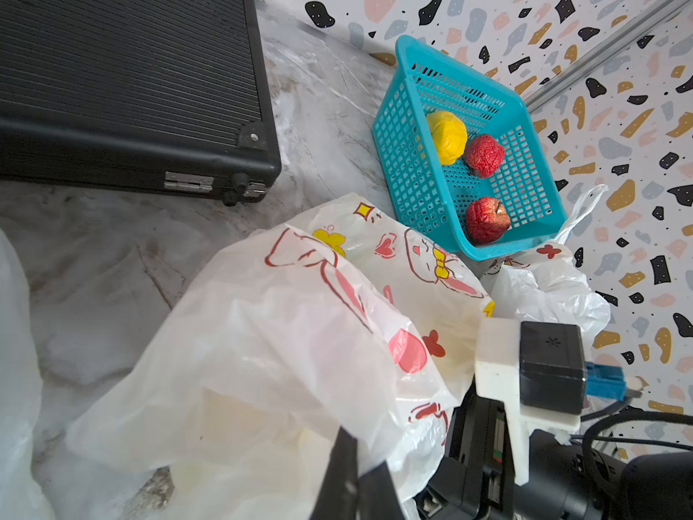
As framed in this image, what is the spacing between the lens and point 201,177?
23.3 centimetres

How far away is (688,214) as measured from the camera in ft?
1.677

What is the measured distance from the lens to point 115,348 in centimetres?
20.6

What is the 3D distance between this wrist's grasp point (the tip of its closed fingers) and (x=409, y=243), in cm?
14.3

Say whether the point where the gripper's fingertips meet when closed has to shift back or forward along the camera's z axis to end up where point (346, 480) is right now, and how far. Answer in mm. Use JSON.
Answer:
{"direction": "back", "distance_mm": 26}

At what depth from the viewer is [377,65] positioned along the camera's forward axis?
47.7cm

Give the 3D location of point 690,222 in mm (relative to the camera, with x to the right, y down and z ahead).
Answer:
(637, -65, 509)

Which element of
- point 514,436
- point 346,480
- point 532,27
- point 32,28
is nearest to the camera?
point 346,480

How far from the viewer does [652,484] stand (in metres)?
0.148

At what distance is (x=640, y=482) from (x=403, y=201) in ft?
1.007

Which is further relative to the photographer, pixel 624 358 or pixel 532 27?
pixel 624 358

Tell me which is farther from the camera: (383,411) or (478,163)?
(478,163)

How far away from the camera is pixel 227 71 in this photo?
245 millimetres

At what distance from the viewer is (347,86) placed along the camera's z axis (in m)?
0.421

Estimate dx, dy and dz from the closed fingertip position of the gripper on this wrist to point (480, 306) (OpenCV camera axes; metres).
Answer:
(0.080, -0.026, 0.086)

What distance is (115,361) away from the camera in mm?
204

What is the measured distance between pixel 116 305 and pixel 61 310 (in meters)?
0.027

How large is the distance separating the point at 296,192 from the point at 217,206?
0.084 metres

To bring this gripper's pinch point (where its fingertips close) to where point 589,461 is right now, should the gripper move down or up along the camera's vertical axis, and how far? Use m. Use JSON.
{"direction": "down", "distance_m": 0.070}

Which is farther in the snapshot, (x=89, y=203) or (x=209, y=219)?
(x=209, y=219)

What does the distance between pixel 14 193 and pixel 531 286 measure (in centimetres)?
46.7

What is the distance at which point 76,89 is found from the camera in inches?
7.25

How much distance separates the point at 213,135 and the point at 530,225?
0.531 meters

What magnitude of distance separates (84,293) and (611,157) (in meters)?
0.868

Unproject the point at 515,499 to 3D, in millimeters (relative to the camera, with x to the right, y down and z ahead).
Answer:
(103, 136, 167)

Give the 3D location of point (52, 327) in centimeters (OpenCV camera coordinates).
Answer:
(-18.6, 4.0, 19.3)

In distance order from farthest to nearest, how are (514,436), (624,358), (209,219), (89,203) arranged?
1. (624,358)
2. (209,219)
3. (89,203)
4. (514,436)
